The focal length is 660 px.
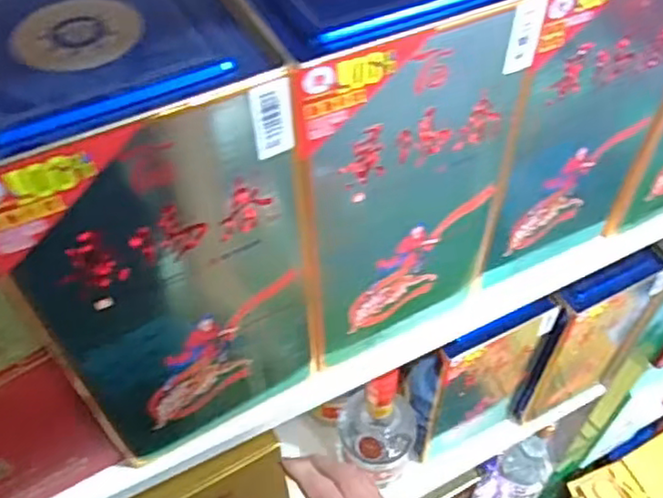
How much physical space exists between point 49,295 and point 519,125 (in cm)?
27.3

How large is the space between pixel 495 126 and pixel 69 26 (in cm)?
22.5

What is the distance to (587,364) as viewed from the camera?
2.672 feet

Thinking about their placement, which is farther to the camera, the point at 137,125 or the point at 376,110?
the point at 376,110

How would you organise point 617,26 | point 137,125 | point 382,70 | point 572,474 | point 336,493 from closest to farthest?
point 137,125, point 382,70, point 617,26, point 336,493, point 572,474

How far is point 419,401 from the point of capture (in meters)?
0.803

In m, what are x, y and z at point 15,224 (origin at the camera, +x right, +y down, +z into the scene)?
(-0.123, -0.010, 0.269)

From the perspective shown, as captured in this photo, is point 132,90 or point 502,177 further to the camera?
point 502,177

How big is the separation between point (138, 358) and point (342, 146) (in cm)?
16.1

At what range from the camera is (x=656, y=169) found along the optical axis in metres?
0.516

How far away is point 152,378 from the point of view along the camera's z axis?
39.0 cm

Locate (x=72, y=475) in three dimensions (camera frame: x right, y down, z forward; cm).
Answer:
(-17.1, 15.0, 45.4)

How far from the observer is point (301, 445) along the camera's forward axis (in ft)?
2.823

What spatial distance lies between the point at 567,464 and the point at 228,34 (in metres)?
1.215

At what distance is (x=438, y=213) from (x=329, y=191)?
9.2 centimetres

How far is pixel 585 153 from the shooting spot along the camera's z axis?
18.14 inches

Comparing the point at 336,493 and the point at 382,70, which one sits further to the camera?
the point at 336,493

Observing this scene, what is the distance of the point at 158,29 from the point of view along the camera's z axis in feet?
0.987

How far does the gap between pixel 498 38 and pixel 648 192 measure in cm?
27.9

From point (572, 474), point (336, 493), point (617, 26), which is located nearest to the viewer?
point (617, 26)

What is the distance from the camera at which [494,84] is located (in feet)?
1.152

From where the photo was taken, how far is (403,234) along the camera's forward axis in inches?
16.37

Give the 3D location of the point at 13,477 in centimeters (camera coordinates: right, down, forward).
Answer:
(-19.1, 13.7, 41.4)
